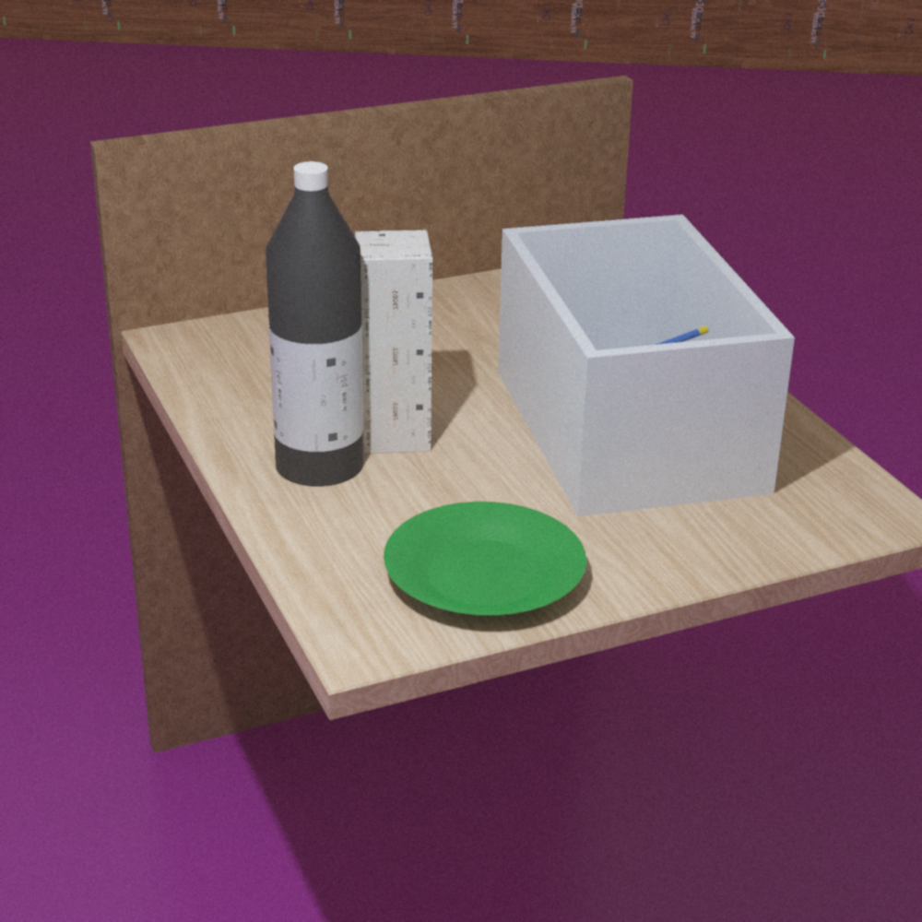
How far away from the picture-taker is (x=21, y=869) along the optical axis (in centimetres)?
205.5

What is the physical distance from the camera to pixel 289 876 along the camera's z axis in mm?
2053

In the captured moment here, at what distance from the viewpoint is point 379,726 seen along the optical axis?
229.7cm

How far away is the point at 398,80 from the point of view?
15.340 ft

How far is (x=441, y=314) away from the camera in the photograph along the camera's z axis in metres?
1.980

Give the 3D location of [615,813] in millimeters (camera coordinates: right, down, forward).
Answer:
(197, 451, 2158)

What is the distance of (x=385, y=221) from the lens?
1998mm

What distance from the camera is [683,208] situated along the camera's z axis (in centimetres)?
390.9

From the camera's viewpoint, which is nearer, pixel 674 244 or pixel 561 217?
pixel 674 244

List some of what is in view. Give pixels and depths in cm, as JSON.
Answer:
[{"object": "bottle", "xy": [315, 336], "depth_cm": 156.2}]

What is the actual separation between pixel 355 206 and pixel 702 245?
444 millimetres

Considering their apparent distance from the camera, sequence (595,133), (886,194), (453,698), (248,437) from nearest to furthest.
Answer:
(248,437) < (595,133) < (453,698) < (886,194)

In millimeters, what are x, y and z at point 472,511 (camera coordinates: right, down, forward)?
(11, 47, 1578)

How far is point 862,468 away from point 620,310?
0.321 metres

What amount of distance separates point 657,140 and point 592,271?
2.591 meters

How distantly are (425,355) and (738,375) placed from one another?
0.304 m

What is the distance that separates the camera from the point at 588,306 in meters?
1.827
